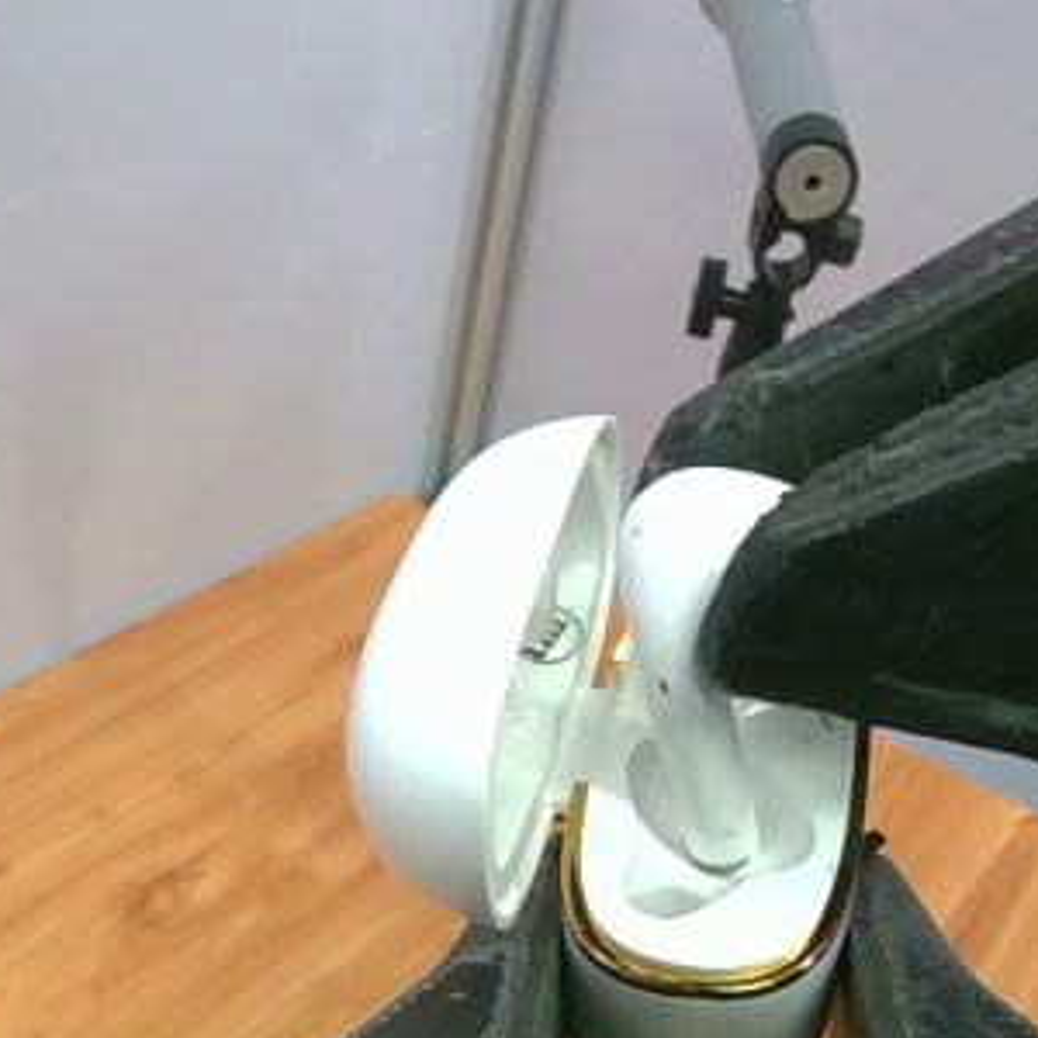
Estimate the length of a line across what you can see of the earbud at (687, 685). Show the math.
Physical span ≈ 2.8 cm
Edges: (673, 849), (707, 470)
Span in the image = √((707 − 673)² + (849 − 470)²) = 381 px
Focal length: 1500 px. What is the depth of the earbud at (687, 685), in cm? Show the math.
Distance = focal length × physical span ÷ span in the image = 1500 × 2.8 ÷ 381 = 11.0 cm
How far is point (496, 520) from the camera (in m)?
0.117
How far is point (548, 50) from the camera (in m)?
0.838
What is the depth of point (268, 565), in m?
0.859
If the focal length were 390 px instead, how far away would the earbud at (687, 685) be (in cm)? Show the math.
Distance = focal length × physical span ÷ span in the image = 390 × 2.8 ÷ 381 = 2.9 cm
